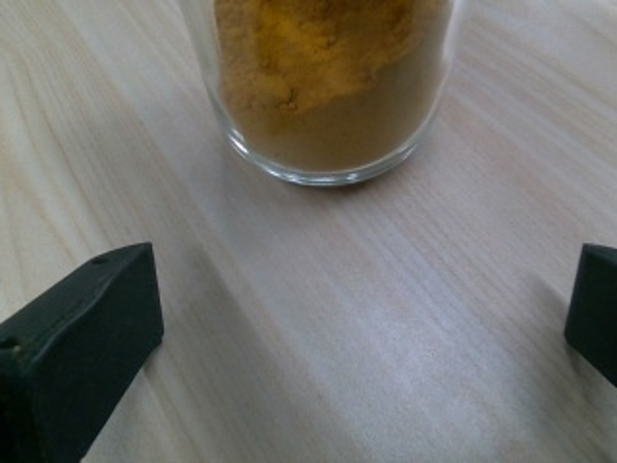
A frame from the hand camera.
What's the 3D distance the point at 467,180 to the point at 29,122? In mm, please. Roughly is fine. ~170 millimeters.
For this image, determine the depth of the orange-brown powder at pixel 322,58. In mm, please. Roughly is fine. ~102 millimeters.
